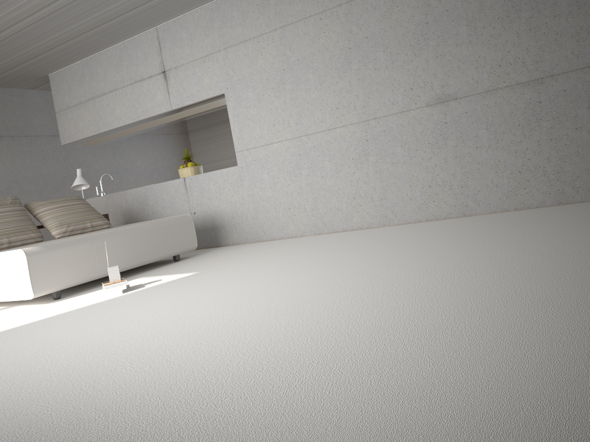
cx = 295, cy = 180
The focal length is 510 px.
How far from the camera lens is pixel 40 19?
20.0ft

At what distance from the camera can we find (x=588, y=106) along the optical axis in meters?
4.54

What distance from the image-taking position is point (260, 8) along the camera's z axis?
20.3ft

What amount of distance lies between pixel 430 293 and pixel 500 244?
3.77 ft

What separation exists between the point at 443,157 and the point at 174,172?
7750mm

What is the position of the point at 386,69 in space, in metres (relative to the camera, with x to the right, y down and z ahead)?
(0.98, -1.19, 5.44)

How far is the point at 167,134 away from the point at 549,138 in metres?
8.79

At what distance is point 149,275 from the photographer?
16.8 feet

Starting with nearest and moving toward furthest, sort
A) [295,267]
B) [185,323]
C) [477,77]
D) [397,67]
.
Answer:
1. [185,323]
2. [295,267]
3. [477,77]
4. [397,67]

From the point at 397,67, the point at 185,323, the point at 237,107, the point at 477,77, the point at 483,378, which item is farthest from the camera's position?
the point at 237,107

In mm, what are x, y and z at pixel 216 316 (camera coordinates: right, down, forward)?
(-432, 752, 2801)

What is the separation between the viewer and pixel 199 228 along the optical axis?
6.97 meters

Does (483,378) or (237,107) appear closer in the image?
(483,378)

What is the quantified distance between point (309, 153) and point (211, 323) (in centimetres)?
355

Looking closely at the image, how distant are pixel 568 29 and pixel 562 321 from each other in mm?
3680

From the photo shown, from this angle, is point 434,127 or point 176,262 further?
point 176,262

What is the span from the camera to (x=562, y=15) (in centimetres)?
457

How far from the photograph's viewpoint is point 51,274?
14.9ft

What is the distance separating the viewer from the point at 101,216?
6.52 meters

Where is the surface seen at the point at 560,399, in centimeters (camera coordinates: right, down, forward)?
(65, 54, 125)

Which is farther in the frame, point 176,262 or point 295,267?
point 176,262

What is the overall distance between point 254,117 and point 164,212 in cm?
206

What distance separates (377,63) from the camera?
5.49 meters
